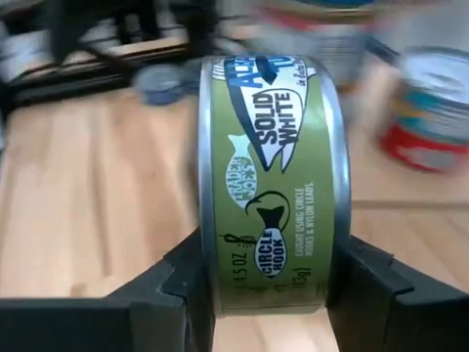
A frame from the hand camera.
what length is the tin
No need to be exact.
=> 0.07m
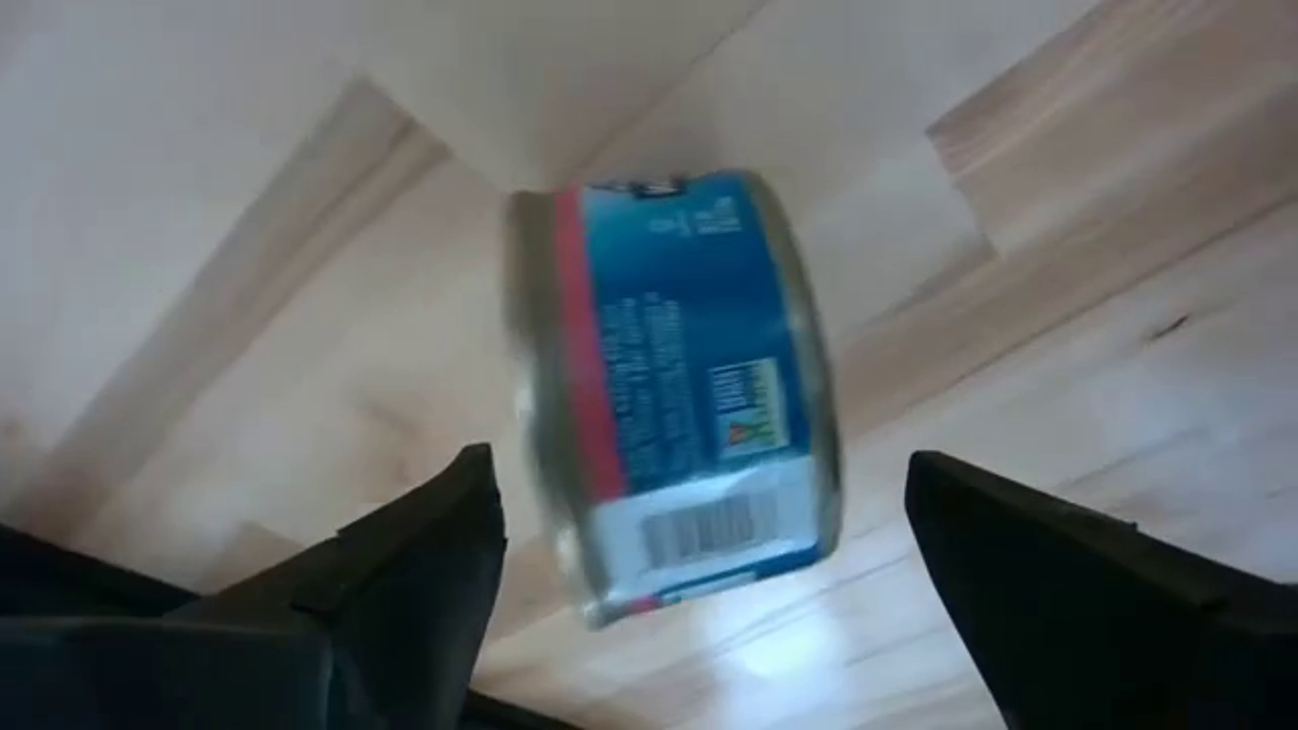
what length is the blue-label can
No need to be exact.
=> 0.06m
